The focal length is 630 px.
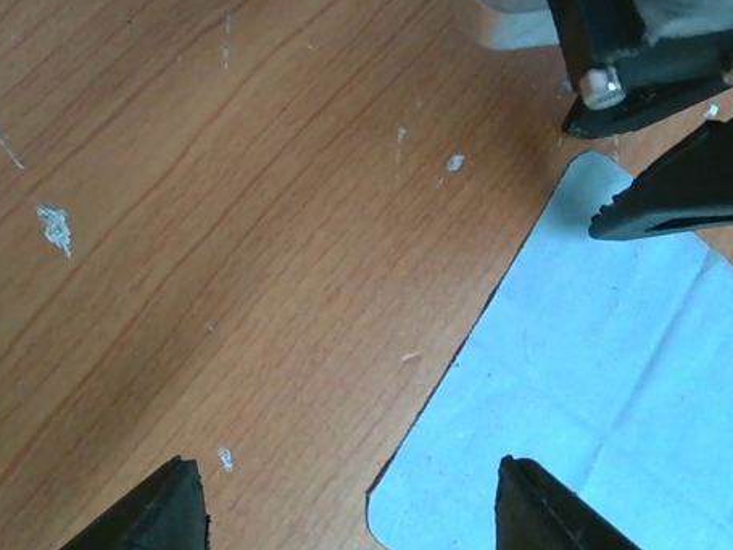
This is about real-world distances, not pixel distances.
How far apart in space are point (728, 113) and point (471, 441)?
145 millimetres

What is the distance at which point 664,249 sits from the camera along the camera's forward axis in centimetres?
20.6

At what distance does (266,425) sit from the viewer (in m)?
0.163

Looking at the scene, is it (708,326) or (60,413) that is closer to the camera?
(60,413)

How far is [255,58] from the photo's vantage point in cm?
16.7

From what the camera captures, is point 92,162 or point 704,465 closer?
point 92,162

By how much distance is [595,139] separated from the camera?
20.1 cm

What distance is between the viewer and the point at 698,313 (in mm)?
208

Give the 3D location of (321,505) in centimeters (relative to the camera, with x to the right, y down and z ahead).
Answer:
(-1.2, 6.1, 16.6)

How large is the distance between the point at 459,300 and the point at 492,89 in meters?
0.064

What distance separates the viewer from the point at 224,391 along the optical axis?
160 mm

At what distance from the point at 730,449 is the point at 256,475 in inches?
6.09

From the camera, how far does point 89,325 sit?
0.150 metres

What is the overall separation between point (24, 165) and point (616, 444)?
7.20 inches

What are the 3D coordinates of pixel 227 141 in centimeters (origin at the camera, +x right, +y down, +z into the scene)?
(-3.6, -3.5, 16.4)

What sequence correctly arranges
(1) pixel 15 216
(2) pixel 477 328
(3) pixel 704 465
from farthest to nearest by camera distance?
(3) pixel 704 465
(2) pixel 477 328
(1) pixel 15 216

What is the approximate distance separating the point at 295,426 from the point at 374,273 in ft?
0.151

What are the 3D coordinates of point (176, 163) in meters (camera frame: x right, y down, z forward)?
(-0.049, -0.028, 0.159)

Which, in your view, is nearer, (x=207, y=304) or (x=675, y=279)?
(x=207, y=304)

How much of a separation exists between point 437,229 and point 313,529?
3.47 inches

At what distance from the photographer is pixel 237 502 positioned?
159 millimetres

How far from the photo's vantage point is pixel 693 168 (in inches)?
5.36

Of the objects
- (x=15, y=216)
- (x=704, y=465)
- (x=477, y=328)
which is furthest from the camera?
(x=704, y=465)
